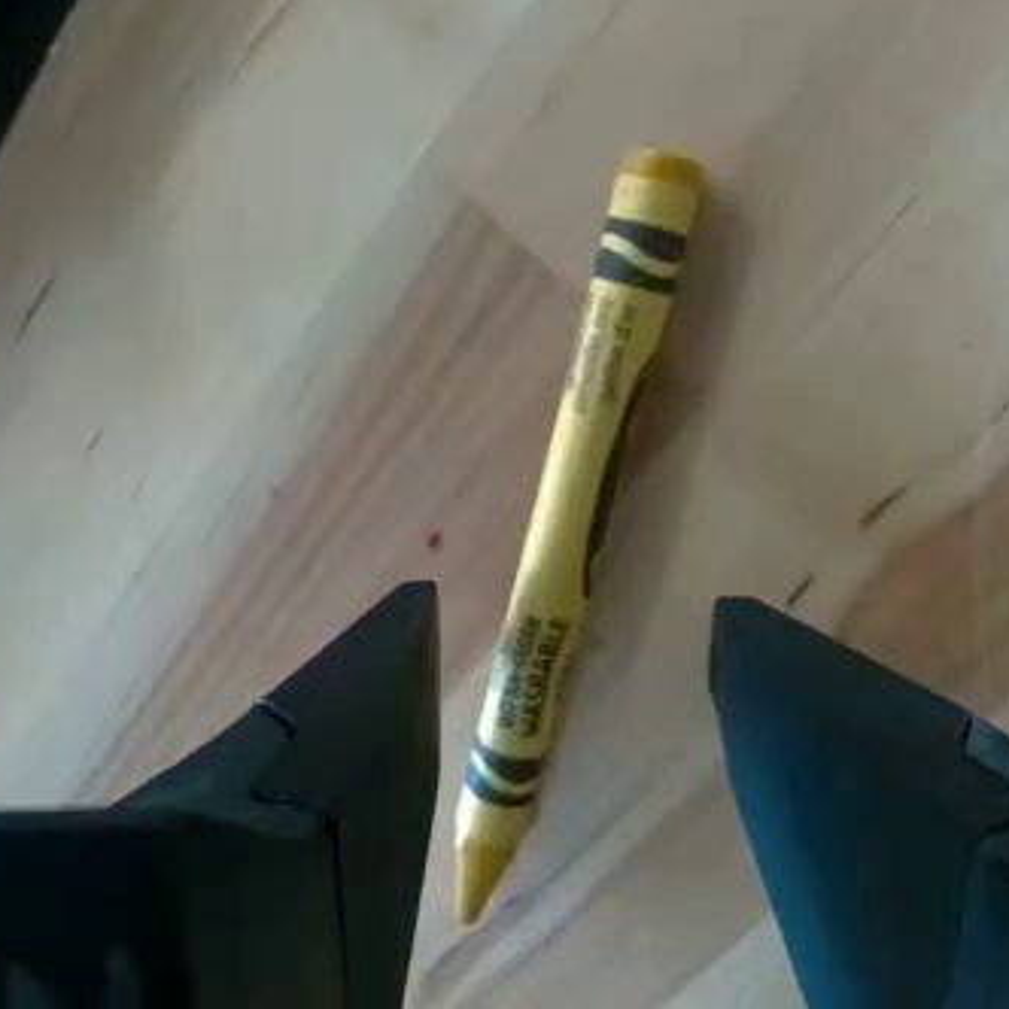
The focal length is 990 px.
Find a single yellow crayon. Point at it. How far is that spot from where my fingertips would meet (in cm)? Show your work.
Where the fingertips would meet: at (605, 631), depth ≈ 10.9 cm
Single yellow crayon: at (566, 493), depth ≈ 10.6 cm
Forward = object depth - fingertip depth = 10.6 - 10.9 = -0.3 cm
Right of the fingertips ≈ -0.4 cm
Down from the fingertips ≈ -1.5 cm
Total distance = √(forward² + right² + down²) = √((-0.3)² + (-0.4)² + (-1.5)²) = 1.6 cm
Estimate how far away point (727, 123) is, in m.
0.101
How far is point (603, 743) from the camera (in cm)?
11.4
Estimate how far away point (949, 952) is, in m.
0.062
